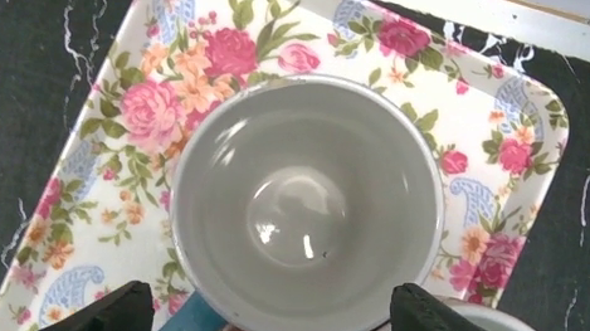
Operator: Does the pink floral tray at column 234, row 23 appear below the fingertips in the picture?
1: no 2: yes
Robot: 1
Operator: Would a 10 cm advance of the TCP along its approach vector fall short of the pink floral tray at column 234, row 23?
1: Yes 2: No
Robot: 1
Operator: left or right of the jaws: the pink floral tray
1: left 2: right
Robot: 1
